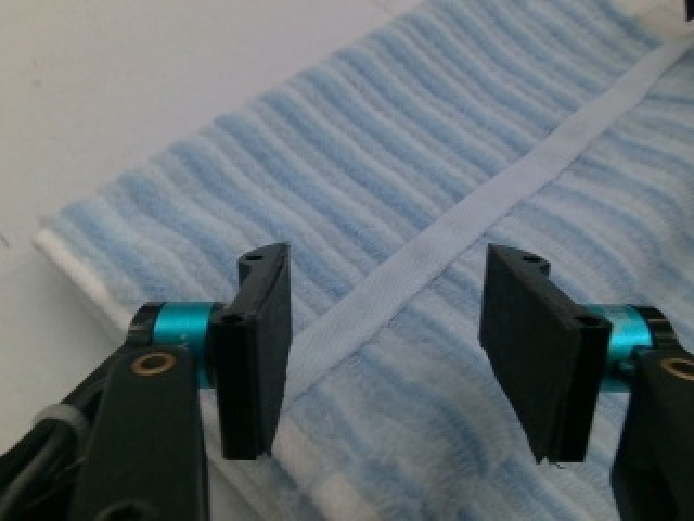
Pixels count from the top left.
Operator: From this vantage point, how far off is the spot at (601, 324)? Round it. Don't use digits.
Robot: seven centimetres
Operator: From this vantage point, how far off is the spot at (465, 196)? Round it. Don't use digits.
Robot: seventeen centimetres
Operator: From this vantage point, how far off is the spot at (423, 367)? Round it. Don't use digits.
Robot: eleven centimetres
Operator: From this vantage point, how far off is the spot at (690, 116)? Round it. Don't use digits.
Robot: nineteen centimetres
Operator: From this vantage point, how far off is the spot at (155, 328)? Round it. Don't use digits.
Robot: eight centimetres
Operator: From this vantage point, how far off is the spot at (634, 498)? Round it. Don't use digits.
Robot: seven centimetres
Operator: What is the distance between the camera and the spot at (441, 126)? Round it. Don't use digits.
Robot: eighteen centimetres
